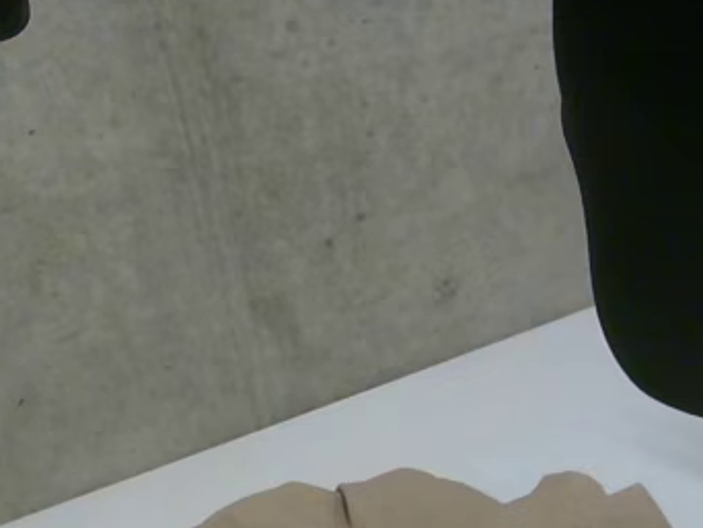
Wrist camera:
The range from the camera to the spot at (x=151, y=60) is 672 mm.
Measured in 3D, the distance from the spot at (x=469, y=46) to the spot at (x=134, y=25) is 327 mm.
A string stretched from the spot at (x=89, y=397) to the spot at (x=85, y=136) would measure 227 mm.
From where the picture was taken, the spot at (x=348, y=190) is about 769 mm away.
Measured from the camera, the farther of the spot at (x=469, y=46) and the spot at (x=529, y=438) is the spot at (x=469, y=46).
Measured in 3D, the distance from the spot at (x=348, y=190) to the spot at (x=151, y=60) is 218 mm.
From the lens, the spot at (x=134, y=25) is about 662 mm away.
